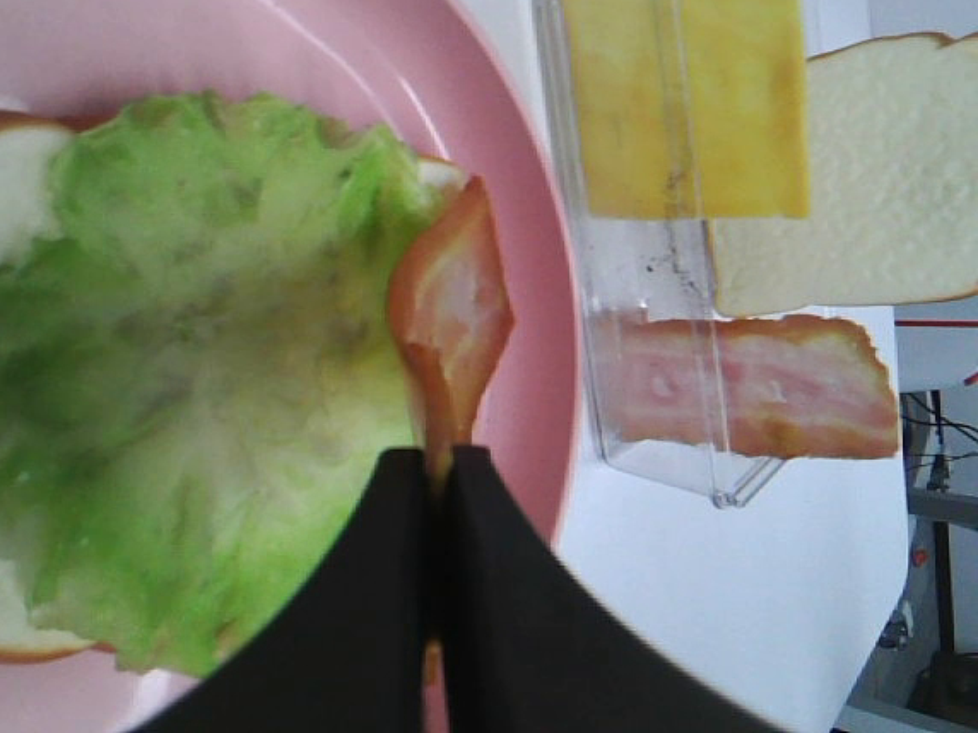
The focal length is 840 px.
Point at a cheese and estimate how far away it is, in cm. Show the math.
Location: (722, 134)
Endpoints: (572, 82), (804, 70)
Apparent size = √((804 − 572)² + (82 − 70)²) = 232 px
Physical size ≈ 7.6 cm
Distance = focal length × physical size / apparent size = 840 × 7.6 / 232 = 27.5 cm
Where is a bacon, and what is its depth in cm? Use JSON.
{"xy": [804, 383], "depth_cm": 24.9}
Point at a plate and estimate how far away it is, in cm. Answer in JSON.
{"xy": [64, 14], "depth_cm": 16.1}
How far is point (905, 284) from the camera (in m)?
0.328
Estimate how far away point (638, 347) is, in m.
0.291
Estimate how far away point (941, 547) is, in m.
3.301
